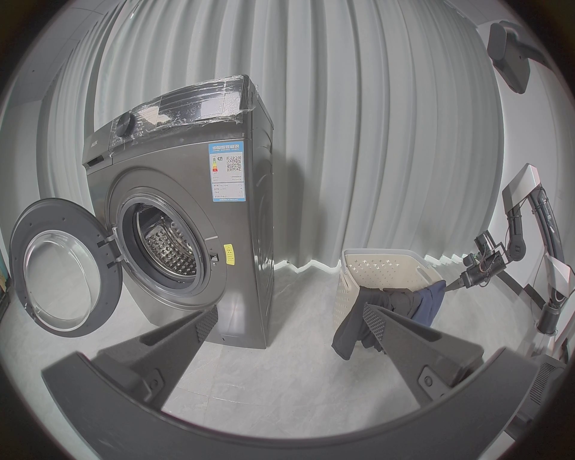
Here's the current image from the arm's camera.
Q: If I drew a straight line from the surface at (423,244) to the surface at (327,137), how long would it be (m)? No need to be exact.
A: 1.12 m
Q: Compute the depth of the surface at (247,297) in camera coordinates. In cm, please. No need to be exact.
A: 40 cm
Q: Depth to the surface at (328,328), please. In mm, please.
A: 641 mm
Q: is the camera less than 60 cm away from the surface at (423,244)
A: no
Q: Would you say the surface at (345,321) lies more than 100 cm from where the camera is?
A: no
